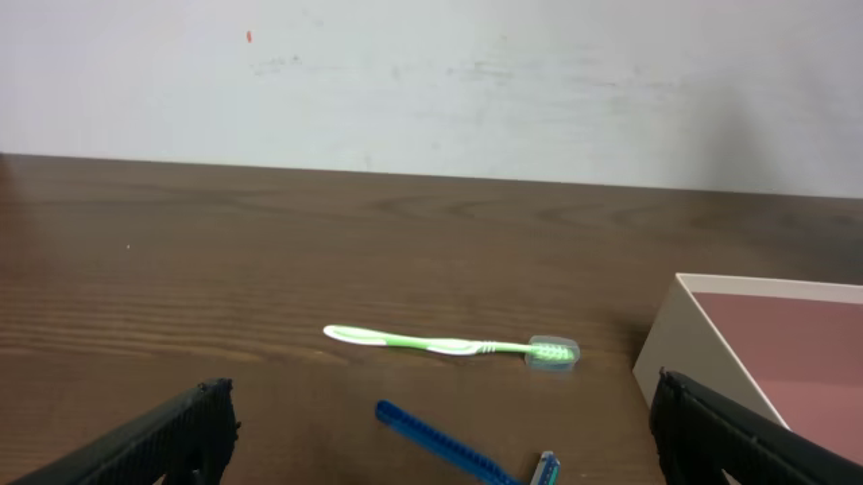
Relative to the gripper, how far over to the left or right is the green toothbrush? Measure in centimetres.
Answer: right: 8.6
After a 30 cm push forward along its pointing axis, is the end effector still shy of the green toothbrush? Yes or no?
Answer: no
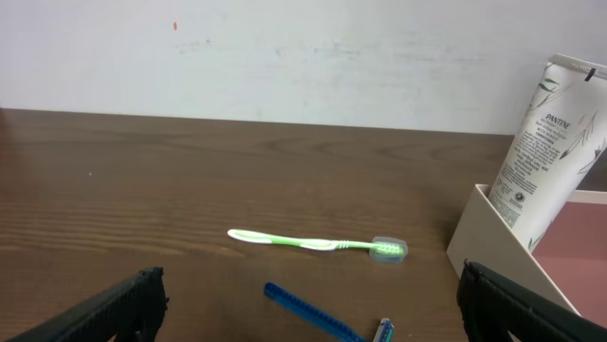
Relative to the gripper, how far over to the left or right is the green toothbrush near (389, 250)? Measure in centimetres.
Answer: right: 8.5
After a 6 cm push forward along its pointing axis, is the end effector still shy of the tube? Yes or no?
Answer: yes
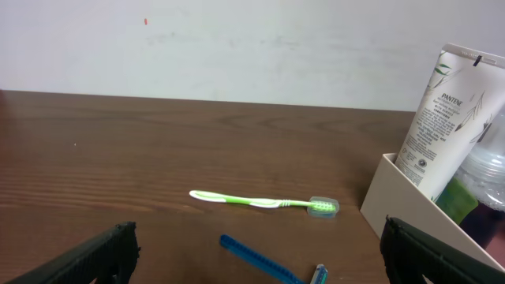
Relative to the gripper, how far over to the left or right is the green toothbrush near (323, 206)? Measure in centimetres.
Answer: right: 8.6
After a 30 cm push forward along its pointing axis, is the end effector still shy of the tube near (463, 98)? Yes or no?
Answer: no
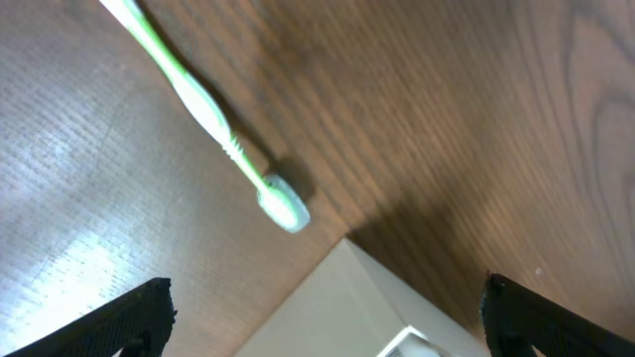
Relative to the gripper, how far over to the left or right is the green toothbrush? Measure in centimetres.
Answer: left: 2.1
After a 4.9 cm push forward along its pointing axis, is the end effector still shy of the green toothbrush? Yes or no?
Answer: yes
